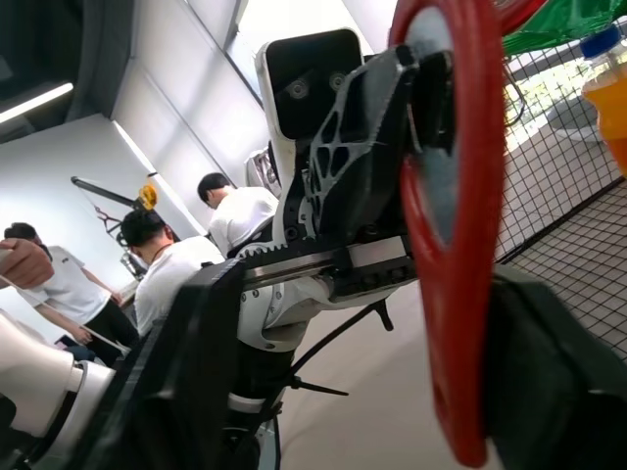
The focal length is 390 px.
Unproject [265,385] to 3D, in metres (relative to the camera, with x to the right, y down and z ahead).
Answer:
(-0.031, 0.105, 0.271)

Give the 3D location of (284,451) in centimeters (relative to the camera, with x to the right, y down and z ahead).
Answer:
(-2.3, 20.4, 36.3)

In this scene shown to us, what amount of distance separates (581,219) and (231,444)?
0.382m

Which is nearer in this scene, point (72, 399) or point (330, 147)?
point (330, 147)

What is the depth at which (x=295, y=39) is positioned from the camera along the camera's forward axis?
0.524ft

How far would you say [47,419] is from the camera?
0.242 m

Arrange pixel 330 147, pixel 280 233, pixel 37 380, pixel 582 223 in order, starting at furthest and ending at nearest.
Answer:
pixel 582 223 > pixel 37 380 > pixel 280 233 > pixel 330 147

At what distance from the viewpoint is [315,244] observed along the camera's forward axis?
11.6cm

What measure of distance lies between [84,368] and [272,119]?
0.236 m

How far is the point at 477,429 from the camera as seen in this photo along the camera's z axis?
0.070 meters

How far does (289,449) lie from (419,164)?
0.362 meters

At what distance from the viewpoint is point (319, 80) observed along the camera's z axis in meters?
0.163

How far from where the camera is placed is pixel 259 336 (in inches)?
9.99

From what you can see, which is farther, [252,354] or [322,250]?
[252,354]

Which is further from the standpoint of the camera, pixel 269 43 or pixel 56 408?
pixel 56 408

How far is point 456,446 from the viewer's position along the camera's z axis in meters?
0.073

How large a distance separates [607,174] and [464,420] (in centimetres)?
47.1

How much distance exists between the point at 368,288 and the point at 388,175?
5.1 centimetres

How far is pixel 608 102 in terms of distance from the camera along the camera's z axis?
0.329 metres

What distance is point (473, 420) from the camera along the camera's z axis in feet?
0.230

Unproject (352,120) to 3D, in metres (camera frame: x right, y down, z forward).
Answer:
(0.009, -0.023, 0.079)

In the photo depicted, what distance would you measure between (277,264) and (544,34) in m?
0.173

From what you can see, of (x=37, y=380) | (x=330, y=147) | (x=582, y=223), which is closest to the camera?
(x=330, y=147)
